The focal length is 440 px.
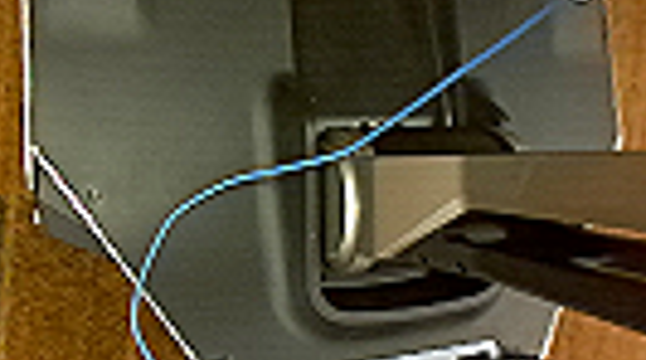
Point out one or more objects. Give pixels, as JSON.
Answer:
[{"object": "blue cable", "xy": [250, 177]}]

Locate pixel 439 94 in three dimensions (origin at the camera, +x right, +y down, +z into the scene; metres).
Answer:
(0.125, -0.092, 0.491)

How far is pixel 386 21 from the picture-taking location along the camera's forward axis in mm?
489

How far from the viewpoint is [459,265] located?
271 millimetres

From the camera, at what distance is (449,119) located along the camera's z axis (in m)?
0.486

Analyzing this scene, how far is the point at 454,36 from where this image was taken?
488mm

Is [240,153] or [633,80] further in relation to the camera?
[633,80]

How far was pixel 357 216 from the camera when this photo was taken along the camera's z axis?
1.067 feet

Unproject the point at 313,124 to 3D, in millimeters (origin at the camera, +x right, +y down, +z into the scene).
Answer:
(-9, -46, 367)

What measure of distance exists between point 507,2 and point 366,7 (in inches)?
6.42

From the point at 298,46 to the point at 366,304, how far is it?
25.8 centimetres

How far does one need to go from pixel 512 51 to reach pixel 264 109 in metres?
0.299

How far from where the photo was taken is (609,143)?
22.03 inches

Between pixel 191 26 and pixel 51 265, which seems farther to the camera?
pixel 51 265

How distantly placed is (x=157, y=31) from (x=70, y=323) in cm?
46.0

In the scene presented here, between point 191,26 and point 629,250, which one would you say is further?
point 191,26

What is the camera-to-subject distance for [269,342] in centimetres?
37.5

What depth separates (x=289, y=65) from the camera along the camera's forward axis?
404mm
